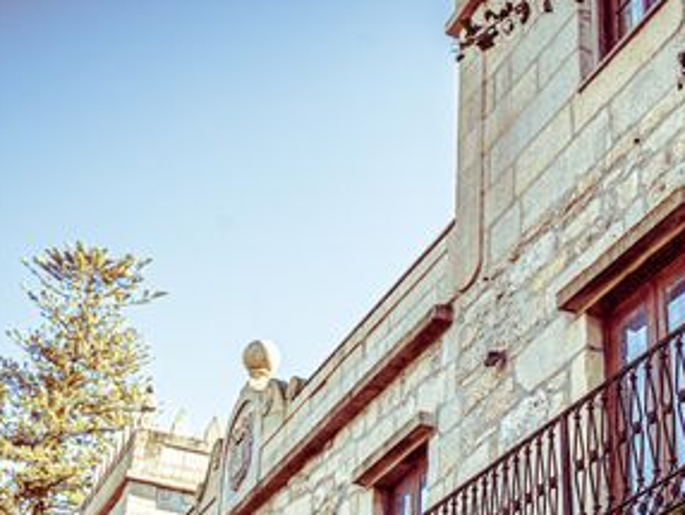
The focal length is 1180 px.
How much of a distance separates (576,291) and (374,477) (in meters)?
2.93

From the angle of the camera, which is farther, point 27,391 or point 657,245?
point 27,391

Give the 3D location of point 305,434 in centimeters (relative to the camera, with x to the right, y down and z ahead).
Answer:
(-34, 161, 1071)

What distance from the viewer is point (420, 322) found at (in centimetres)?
903

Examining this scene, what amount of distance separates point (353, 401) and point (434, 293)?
1.24 meters

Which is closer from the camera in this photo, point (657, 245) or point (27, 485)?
point (657, 245)

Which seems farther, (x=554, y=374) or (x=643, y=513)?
(x=554, y=374)

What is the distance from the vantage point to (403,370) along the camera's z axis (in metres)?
9.43

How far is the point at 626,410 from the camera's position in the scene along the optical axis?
534cm

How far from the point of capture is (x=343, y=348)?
10.8 meters

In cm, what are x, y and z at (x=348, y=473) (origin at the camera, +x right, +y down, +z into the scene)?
(5, 179, 974)

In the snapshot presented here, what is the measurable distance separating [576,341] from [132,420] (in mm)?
24025

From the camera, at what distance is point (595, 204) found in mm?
7379

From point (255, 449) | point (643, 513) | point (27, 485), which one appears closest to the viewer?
point (643, 513)

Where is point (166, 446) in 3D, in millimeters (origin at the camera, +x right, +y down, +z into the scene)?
(-2805, 3032, 18987)

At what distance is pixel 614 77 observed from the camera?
7.67 metres

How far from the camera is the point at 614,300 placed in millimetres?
7018

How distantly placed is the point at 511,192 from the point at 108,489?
41.2 ft

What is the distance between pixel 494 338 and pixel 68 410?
23085 millimetres

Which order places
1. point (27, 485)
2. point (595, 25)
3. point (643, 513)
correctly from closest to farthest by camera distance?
1. point (643, 513)
2. point (595, 25)
3. point (27, 485)

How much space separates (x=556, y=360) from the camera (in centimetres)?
715

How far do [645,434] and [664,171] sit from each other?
2.05 metres

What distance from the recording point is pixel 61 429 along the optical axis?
28950 millimetres
